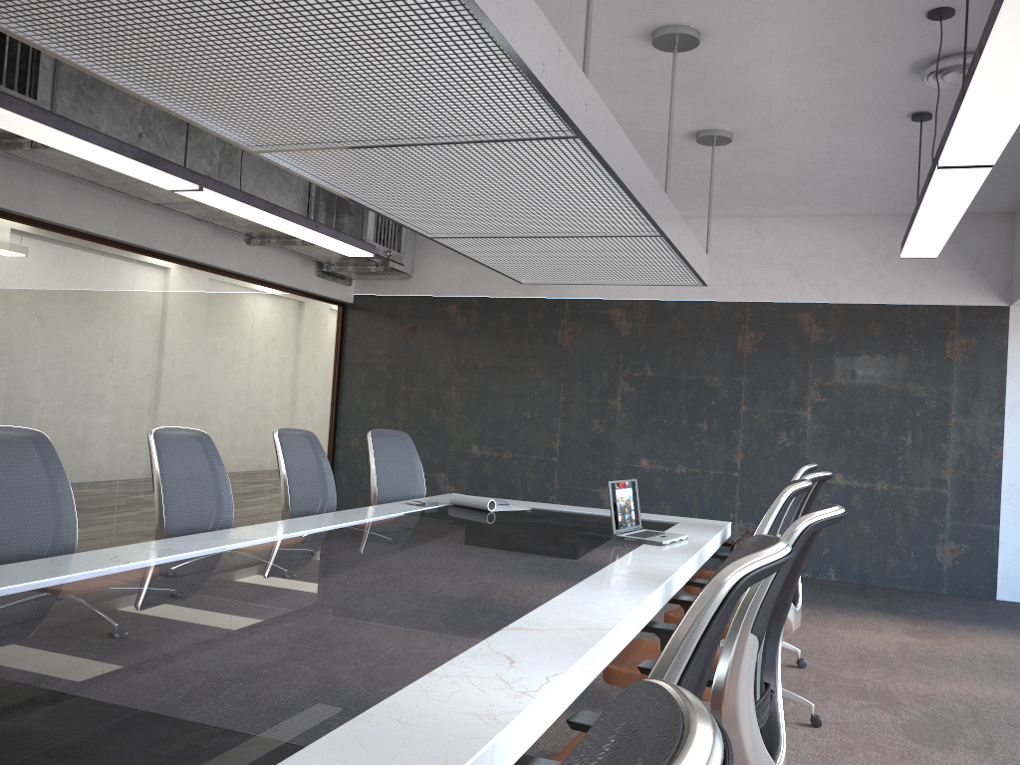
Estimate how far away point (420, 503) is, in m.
5.258
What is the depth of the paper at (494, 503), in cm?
541.8
